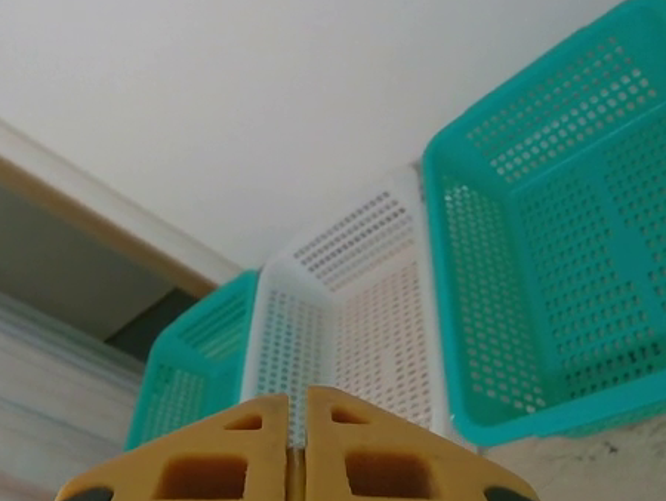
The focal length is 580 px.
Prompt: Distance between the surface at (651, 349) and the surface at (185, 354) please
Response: 66.6 centimetres

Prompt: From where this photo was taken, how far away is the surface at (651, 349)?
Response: 46.7 centimetres

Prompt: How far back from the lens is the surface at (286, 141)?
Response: 78.8 centimetres

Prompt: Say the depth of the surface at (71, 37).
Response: 67.3 centimetres

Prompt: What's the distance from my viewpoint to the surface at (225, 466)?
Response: 7.4 centimetres

